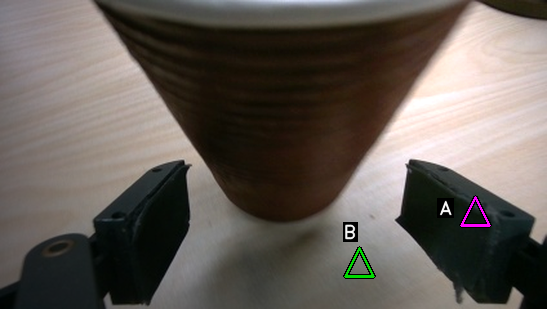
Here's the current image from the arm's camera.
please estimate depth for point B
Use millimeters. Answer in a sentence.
I'd say 124mm.
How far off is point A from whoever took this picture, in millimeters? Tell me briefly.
Estimated at 67mm.
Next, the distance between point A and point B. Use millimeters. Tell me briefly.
67mm or so.
